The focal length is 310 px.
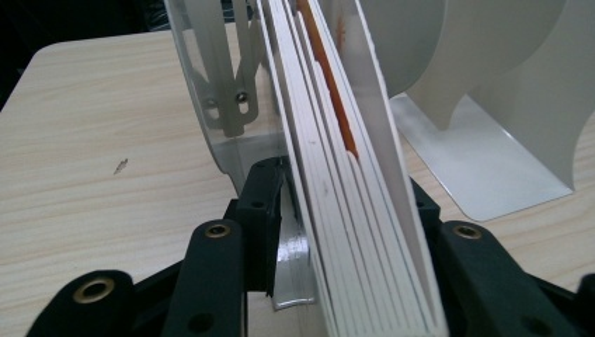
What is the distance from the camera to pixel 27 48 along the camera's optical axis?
1.10 metres

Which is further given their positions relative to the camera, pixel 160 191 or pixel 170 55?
pixel 170 55

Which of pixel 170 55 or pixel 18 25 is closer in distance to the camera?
pixel 170 55

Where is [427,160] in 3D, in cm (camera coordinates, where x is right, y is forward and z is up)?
(9.9, 23.3, 0.6)

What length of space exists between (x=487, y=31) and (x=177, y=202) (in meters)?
0.22

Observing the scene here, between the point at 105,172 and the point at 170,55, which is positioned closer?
the point at 105,172

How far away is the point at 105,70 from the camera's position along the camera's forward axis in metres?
0.31

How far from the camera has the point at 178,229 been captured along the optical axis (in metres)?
0.20

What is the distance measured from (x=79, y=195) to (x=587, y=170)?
37.2 cm

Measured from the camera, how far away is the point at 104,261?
181mm

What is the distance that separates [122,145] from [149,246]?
99 mm

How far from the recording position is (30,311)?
0.534ft

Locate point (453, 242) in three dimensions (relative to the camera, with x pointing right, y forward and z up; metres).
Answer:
(0.035, 0.067, -0.016)

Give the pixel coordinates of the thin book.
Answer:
(351, 190)

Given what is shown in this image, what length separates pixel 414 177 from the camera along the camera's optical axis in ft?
0.73

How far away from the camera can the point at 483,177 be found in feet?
0.73

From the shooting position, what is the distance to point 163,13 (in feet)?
5.46

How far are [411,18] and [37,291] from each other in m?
0.24
